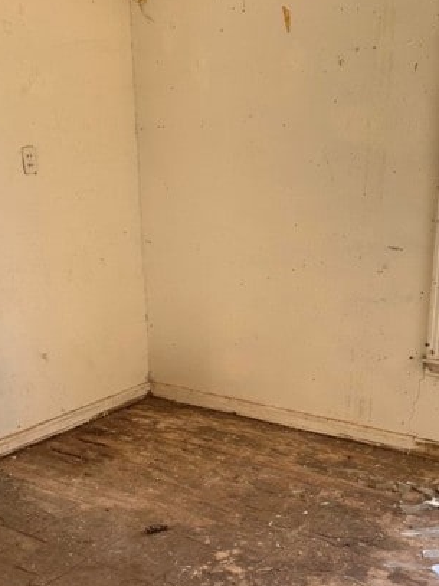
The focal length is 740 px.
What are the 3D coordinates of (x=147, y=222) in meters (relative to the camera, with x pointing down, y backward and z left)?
(-0.41, -4.50, 0.42)

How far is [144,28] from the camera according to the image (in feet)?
14.1

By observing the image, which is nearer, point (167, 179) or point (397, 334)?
point (397, 334)

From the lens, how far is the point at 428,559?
2752mm

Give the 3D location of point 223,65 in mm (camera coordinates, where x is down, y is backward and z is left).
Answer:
(-1181, -4032, -28)

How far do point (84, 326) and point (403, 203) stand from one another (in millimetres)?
1868

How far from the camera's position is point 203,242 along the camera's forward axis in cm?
429

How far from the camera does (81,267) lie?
4.17 meters

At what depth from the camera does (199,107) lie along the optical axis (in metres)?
4.16

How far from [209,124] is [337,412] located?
1.71 metres

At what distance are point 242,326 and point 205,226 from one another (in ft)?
1.97

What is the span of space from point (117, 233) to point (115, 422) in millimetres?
1090

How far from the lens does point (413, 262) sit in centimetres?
357

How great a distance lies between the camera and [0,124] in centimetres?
368

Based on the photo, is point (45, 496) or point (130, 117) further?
point (130, 117)

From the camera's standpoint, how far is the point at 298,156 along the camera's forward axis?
3845 mm

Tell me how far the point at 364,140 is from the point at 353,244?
50 cm

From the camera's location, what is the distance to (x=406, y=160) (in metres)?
3.52

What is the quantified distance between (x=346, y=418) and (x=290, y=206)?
1.16 metres

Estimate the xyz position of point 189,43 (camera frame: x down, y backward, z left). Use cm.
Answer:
(-132, -413, 16)

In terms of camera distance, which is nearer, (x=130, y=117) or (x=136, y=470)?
(x=136, y=470)
